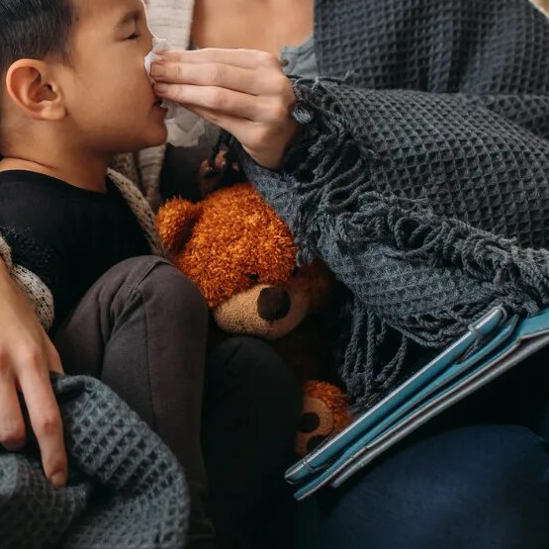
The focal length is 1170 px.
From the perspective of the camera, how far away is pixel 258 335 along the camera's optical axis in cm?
118

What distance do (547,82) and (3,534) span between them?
868mm

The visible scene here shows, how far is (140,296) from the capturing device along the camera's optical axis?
103cm

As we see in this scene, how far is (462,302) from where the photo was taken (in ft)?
3.59

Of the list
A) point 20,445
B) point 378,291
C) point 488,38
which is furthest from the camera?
point 488,38

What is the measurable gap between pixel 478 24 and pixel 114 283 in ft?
2.08

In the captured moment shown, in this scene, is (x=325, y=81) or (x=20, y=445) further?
(x=325, y=81)

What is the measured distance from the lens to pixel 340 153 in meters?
1.17

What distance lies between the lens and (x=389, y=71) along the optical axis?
1.40 metres

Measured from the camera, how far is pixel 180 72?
114cm

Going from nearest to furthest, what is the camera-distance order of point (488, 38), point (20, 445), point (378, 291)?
1. point (20, 445)
2. point (378, 291)
3. point (488, 38)

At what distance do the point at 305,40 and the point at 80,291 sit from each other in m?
0.51

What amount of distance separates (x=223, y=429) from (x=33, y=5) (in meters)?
0.45

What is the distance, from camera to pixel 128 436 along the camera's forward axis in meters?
0.95

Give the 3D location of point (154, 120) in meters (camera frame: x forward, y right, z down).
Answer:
(1.18, -0.12, -0.16)

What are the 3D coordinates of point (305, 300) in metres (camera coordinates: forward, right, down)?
(1.21, 0.03, 0.03)

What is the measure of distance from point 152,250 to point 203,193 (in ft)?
0.48

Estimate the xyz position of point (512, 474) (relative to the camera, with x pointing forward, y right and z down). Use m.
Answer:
(0.99, 0.20, 0.16)

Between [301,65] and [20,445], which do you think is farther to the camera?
[301,65]

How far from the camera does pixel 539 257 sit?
42.6 inches

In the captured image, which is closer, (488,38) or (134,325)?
(134,325)

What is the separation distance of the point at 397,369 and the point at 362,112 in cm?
26

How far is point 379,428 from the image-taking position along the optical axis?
103 cm
